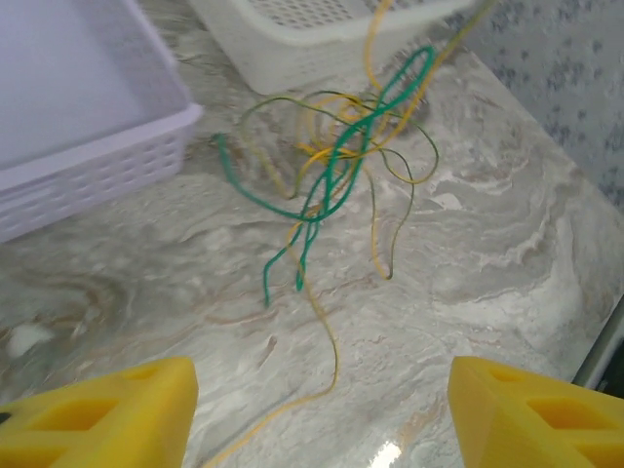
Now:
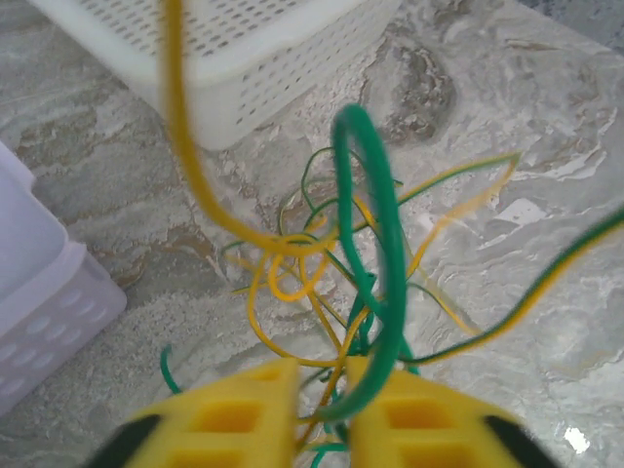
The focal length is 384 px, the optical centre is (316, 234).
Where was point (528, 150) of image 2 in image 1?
[464, 166]
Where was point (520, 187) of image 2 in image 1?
[451, 186]
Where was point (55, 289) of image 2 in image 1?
[183, 124]
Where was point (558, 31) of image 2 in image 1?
[508, 98]
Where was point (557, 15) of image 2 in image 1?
[513, 88]
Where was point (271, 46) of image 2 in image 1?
[331, 36]
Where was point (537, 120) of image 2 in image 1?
[476, 149]
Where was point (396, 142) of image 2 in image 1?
[380, 131]
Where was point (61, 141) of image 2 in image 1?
hidden
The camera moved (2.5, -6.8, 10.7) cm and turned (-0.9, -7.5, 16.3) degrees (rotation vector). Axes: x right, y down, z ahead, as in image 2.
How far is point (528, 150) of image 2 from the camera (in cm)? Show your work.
In image 1: (464, 166)
Lens distortion: small
With the camera's turn undone = (464, 166) rotated by (0.9, 7.5, -16.3) degrees = (497, 107)
Shift in y = 107 - 150 = -43 px
Pixels from centre = 107 - 234 = -127 px
Depth = (focal length · move down - pixels from centre · move ahead) / shift = (384 · (-6.8) - (-127) · 10.7) / (-43) = (-2611.2 - (-1358.9)) / (-43) = -1252.3 / (-43) = 29.1 cm
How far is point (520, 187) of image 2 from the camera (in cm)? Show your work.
In image 1: (451, 186)
Lens distortion: small
With the camera's turn undone = (451, 186) rotated by (0.9, 7.5, -16.3) degrees = (489, 132)
Shift in y = 132 - 187 = -55 px
Pixels from centre = 132 - 234 = -102 px
Depth = (focal length · move down - pixels from centre · move ahead) / shift = (384 · (-6.8) - (-102) · 10.7) / (-55) = (-2611.2 - (-1091.4)) / (-55) = -1519.8 / (-55) = 27.6 cm
